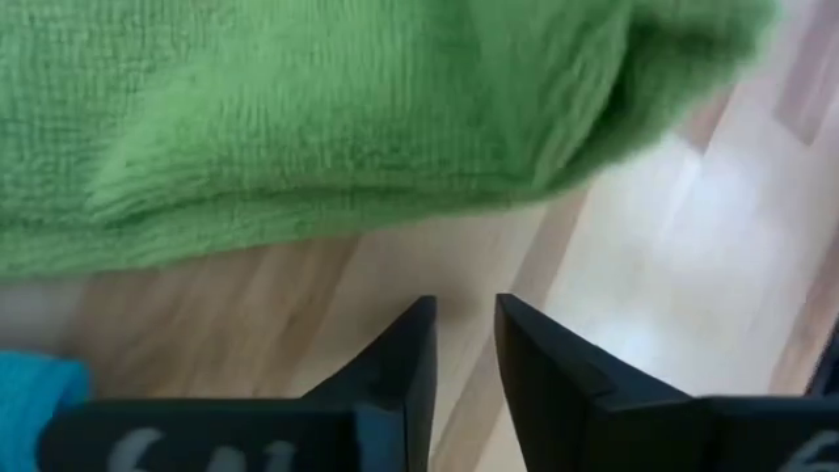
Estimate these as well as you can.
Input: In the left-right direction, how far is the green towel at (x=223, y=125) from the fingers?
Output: 2.0 in to the left
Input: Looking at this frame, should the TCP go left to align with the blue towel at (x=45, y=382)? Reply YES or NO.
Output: YES
